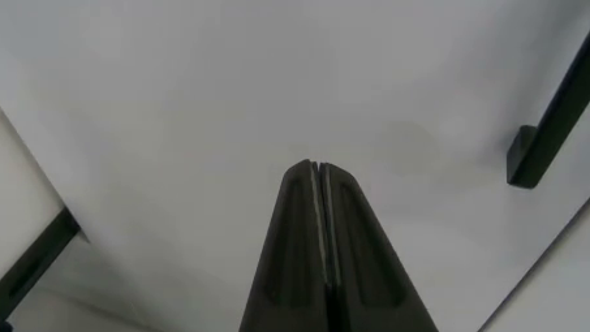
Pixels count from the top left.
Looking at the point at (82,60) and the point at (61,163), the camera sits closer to the point at (82,60).
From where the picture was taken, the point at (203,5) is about 0.163 meters away.
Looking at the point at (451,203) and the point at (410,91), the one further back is the point at (451,203).
